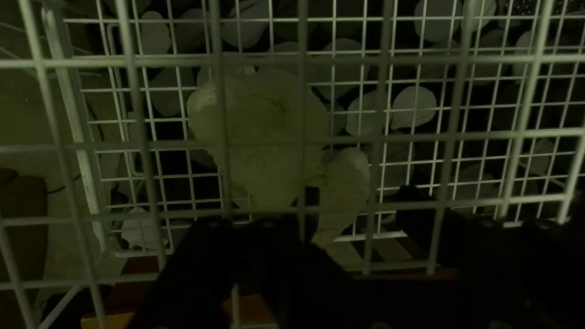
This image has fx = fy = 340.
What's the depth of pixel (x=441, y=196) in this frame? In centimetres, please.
Close to 14.2 cm.
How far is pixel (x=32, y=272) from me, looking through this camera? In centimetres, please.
Pixel (x=32, y=272) sits about 132.9 cm away.
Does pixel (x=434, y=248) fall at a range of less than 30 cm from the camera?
Yep.
